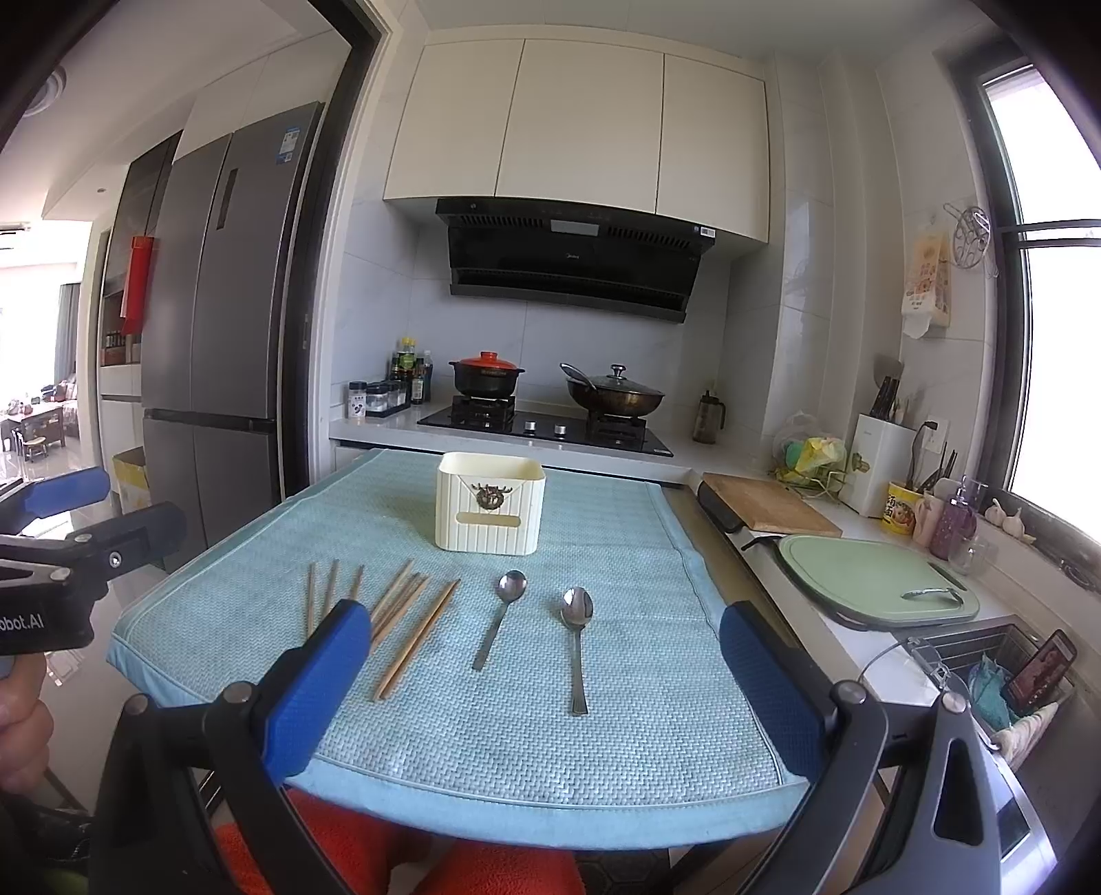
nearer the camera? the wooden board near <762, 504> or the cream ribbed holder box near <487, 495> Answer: the cream ribbed holder box
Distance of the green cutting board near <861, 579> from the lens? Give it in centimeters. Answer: 48.4 centimeters
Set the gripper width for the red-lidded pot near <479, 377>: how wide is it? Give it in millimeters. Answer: 204 millimeters
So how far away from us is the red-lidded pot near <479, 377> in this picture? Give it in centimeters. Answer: 129.2 centimeters
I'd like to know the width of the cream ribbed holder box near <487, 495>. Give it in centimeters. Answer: 15.7 centimeters
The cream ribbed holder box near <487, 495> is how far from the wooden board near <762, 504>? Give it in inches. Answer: 21.4 inches
